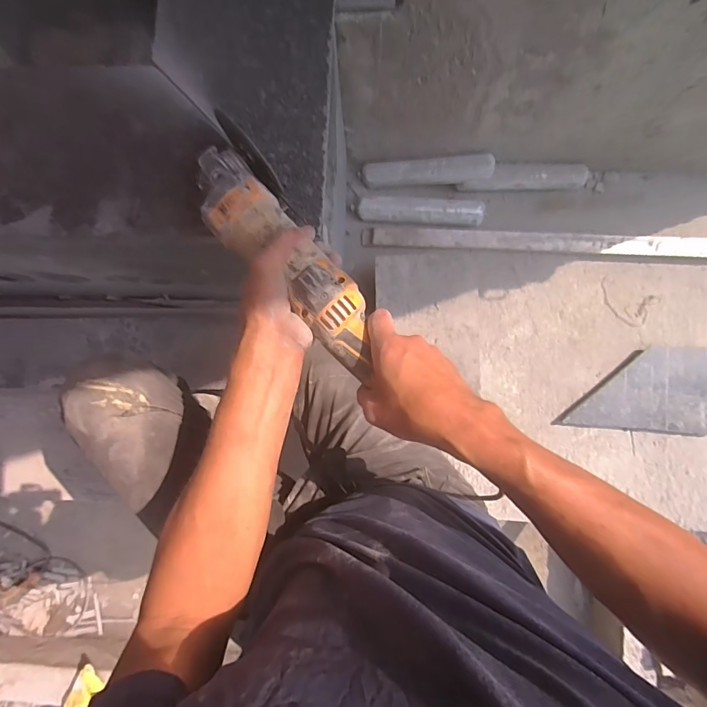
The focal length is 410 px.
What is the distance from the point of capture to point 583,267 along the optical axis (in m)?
0.889

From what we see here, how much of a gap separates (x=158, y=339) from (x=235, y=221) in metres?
0.532

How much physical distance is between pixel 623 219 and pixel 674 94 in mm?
288

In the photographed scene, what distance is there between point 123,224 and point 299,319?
0.275m

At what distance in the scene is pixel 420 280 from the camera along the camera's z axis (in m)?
0.777

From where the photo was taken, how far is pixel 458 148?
810 millimetres

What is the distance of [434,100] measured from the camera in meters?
0.683

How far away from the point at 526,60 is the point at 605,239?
0.431 m

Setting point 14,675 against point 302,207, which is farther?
point 14,675

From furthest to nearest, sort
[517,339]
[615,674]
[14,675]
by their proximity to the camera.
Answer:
[14,675] > [517,339] > [615,674]

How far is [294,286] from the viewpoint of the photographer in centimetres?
38.9

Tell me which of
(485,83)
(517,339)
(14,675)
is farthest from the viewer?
(14,675)

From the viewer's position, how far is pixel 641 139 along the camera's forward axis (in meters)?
0.787

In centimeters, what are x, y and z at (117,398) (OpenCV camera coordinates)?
(-25.2, 4.8, 43.0)

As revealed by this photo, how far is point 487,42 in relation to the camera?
56.1 centimetres

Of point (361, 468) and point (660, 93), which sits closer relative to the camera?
point (361, 468)

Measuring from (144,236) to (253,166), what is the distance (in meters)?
0.180

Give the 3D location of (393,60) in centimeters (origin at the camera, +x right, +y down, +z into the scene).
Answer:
(5.8, -42.9, 59.0)

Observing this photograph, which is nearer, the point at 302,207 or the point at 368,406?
the point at 368,406

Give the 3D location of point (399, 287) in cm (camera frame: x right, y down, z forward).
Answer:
(8.6, -12.5, 77.4)

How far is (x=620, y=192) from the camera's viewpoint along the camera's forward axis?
0.896 m

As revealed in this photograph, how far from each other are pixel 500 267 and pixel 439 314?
8.90 inches

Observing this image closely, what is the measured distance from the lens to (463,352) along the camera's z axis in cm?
78.3
